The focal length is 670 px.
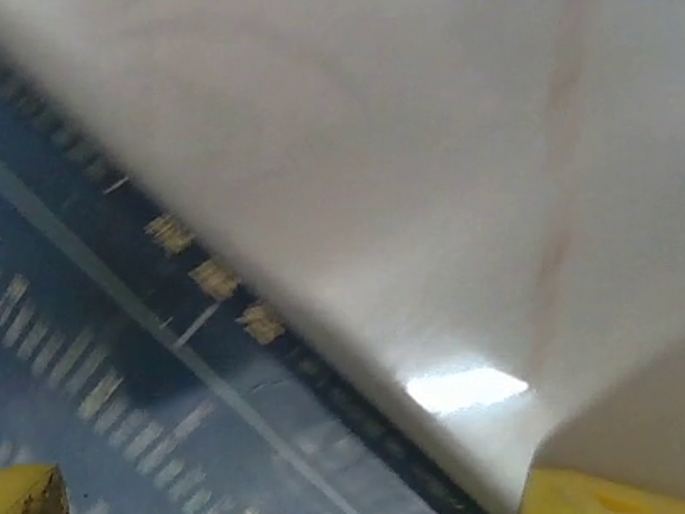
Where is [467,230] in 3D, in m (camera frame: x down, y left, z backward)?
(-0.003, -0.015, -0.083)

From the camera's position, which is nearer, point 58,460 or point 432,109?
point 432,109

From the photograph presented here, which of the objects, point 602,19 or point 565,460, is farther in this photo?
point 565,460

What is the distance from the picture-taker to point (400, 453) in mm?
94

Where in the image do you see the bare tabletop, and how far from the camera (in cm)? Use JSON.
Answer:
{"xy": [506, 109], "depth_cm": 7.6}

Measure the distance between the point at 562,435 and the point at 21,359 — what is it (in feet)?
0.271

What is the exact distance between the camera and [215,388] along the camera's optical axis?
0.094 m

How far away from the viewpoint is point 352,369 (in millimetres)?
96

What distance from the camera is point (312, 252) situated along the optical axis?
9.0cm

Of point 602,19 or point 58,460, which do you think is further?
point 58,460

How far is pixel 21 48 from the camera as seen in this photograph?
0.301 feet

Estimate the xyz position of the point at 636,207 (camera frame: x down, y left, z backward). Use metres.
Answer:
(-0.005, -0.032, -0.076)

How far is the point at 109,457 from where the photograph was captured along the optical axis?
0.107 meters

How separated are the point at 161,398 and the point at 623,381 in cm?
6.3

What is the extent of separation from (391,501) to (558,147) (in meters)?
0.052

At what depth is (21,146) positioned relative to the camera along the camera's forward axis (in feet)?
0.288

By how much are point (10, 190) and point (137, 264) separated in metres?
0.022

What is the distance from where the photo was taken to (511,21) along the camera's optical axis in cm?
7.2
